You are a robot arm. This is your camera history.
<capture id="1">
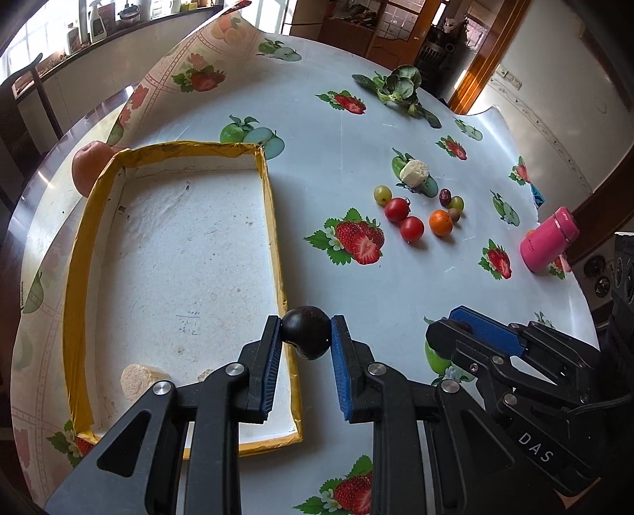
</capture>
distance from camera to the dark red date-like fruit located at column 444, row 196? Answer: 32.4cm, roughly.
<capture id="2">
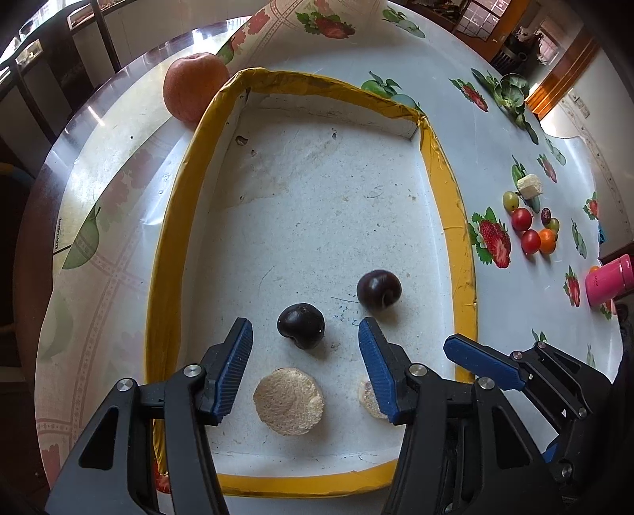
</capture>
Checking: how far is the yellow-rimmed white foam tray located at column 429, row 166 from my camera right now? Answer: Depth: 19.1cm.
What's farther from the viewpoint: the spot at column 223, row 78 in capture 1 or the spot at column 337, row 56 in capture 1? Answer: The farther one is the spot at column 337, row 56 in capture 1.
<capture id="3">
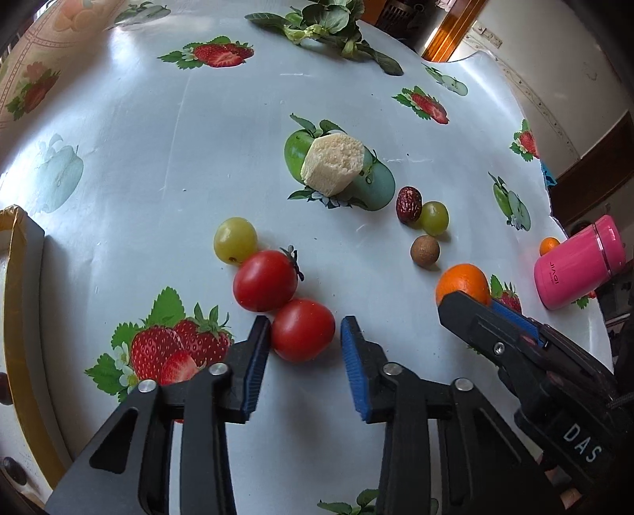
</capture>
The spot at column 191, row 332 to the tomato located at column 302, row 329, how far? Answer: My estimate is 6.0cm.
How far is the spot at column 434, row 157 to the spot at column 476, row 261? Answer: approx 11.2cm
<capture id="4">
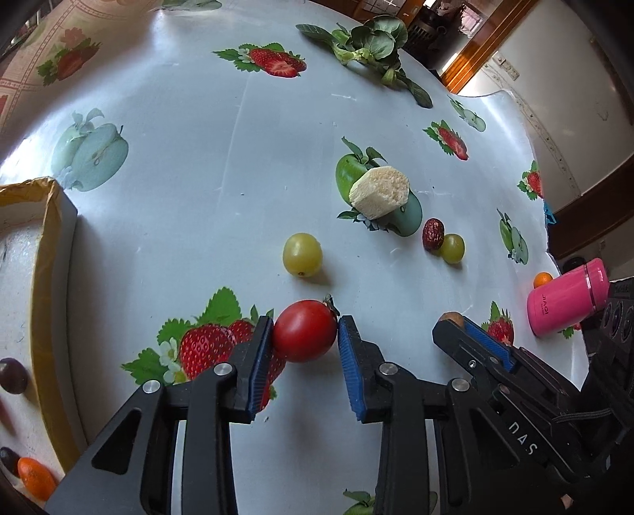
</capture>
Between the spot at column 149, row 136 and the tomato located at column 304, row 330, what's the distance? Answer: Somewhere around 17.2cm.
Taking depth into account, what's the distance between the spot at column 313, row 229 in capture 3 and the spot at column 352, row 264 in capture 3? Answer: Around 3.3cm.
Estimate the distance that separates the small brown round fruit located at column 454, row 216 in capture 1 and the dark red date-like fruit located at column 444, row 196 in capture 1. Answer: approx 3.9cm
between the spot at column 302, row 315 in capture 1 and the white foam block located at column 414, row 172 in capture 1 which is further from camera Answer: The more distant is the white foam block located at column 414, row 172 in capture 1.
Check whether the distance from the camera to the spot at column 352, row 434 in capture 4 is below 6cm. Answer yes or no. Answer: no
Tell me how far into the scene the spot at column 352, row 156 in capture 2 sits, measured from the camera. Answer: Looks like 20.0cm.
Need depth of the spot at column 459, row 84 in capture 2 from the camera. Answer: 25.5cm from the camera.
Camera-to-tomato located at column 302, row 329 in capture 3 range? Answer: Somewhere near 10.7cm.
